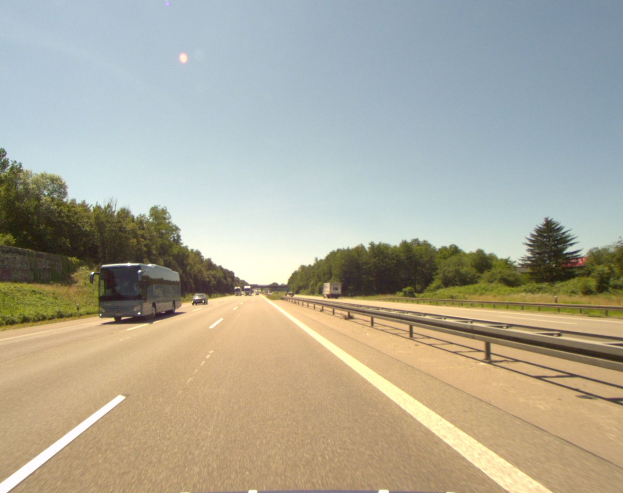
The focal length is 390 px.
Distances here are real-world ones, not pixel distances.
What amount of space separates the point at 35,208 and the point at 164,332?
120 ft

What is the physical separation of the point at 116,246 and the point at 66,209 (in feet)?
27.2

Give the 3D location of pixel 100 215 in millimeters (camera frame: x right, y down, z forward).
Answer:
(-30450, -4496, 52198)

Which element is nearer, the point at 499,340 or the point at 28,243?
the point at 499,340

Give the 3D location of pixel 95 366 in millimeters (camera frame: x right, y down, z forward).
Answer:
(-5102, 2790, 8111)

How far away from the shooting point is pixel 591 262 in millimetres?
84058

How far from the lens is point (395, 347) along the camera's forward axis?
10.8m

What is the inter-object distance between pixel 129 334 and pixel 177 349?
5506mm

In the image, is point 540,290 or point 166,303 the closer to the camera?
point 166,303

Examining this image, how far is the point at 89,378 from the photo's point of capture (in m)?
7.00

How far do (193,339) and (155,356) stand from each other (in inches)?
143

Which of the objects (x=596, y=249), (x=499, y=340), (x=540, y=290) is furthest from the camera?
(x=596, y=249)

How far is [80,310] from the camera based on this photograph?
26084mm

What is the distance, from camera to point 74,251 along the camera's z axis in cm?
5004

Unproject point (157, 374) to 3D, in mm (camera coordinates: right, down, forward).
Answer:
(-3242, 2645, 7365)

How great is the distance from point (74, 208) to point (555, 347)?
2288 inches

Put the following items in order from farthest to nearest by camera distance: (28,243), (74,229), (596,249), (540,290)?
(596,249), (540,290), (74,229), (28,243)

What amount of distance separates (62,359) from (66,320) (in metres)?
17.5

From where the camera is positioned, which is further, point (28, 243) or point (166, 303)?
point (28, 243)

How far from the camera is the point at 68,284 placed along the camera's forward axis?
3731cm

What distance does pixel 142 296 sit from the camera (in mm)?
20645

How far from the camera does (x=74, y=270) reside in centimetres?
4281

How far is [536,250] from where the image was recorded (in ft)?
286
